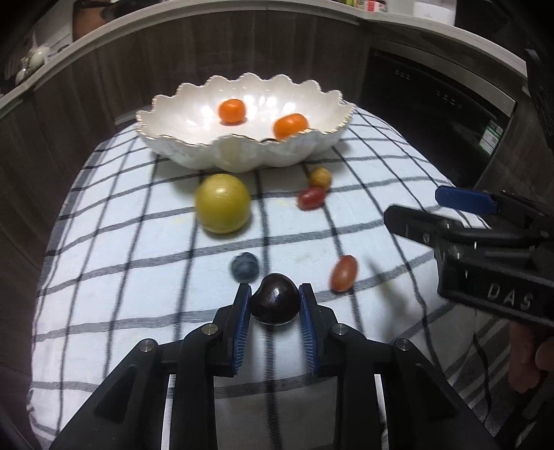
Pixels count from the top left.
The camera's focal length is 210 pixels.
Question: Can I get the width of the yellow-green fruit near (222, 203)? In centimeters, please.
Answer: 4.5

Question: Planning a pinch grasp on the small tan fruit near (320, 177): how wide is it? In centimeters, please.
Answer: 2.3

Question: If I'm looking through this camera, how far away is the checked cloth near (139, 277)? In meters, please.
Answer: 0.147

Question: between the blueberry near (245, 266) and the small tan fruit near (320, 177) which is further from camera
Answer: small tan fruit

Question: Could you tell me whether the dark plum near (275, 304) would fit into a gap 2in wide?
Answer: yes

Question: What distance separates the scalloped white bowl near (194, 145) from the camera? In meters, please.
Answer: 0.159

